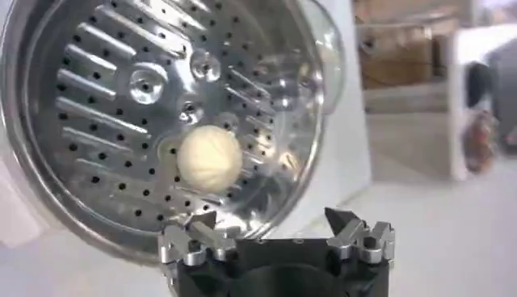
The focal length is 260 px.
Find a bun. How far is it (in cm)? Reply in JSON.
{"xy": [208, 158], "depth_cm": 27.1}
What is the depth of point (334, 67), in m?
0.633
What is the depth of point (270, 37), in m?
0.340
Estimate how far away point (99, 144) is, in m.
0.251
